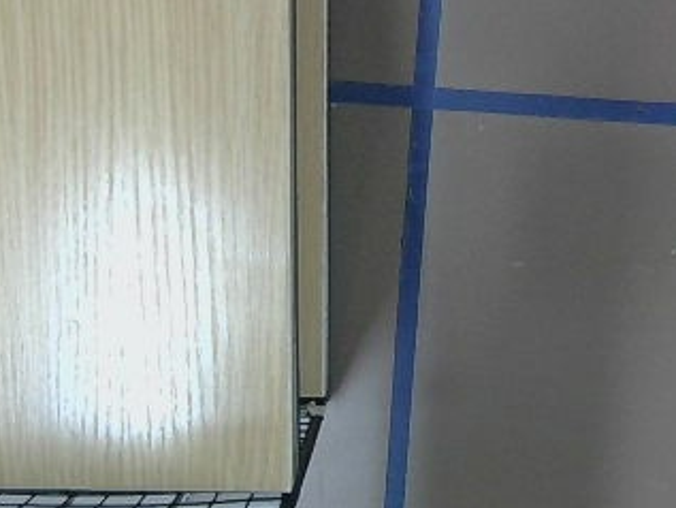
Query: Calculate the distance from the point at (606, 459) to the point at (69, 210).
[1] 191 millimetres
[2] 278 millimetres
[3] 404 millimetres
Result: 2
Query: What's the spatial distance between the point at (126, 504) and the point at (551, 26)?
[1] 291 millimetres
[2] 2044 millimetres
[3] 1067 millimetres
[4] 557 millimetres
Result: 1
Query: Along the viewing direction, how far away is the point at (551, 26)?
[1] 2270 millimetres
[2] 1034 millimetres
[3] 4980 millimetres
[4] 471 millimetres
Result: 4
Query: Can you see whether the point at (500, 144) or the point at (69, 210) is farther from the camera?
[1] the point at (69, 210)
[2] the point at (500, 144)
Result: 2
